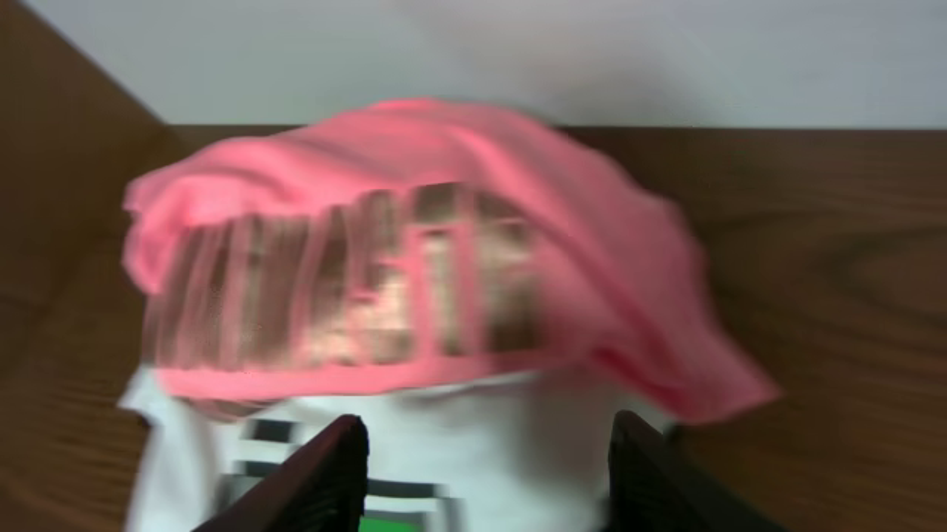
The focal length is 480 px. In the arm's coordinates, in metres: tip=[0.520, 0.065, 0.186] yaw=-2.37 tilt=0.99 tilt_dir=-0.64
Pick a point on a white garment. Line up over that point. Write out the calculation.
White garment: pixel (491, 444)
Where the gripper would land: (536, 483)
Offset right in the image ≈ -0.018 m
Offset up in the image ≈ 0.015 m
Image right, in the arm's axes = (cos(yaw), sin(yaw)) = (cos(-2.37), sin(-2.37)) = (-0.717, -0.697)
Image up, in the arm's axes = (-sin(yaw), cos(yaw)) = (0.697, -0.717)
Move = offset right · image right + offset up · image up = -0.018 · (-0.717, -0.697) + 0.015 · (0.697, -0.717) = (0.023, 0.002) m
Target = tip + move = (0.520, 0.065) + (0.023, 0.002) = (0.543, 0.067) m
Distance to move = √(0.023² + 0.002²) = 0.023 m
Lined up before the move (within 0.02 m)? 0.023 ≥ 0.02, so no
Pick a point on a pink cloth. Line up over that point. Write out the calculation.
Pink cloth: pixel (629, 305)
Where the gripper would land: (536, 483)
Offset right in the image ≈ 0.042 m
Offset up in the image ≈ 0.064 m
Image right, in the arm's axes = (cos(yaw), sin(yaw)) = (cos(-2.37), sin(-2.37)) = (-0.717, -0.697)
Image up, in the arm's axes = (-sin(yaw), cos(yaw)) = (0.697, -0.717)
Move = offset right · image right + offset up · image up = 0.042 · (-0.717, -0.697) + 0.064 · (0.697, -0.717) = (0.014, -0.075) m
Target = tip + move = (0.520, 0.065) + (0.014, -0.075) = (0.534, -0.010) m
Distance to move = √(0.014² + (-0.075)²) = 0.076 m
Lined up before the move (within 0.02 m)? 0.076 ≥ 0.02, so no
